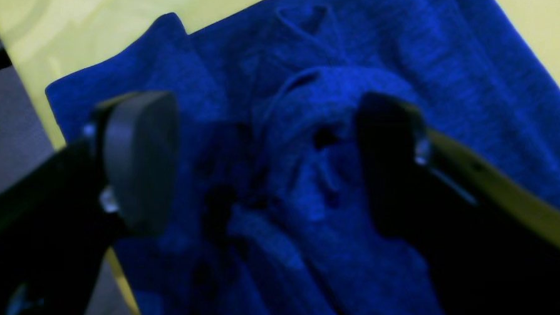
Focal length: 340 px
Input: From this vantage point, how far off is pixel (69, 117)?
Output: 19.2cm
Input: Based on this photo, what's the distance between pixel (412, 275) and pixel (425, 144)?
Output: 8.7cm
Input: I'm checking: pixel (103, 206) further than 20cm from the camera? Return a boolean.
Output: False
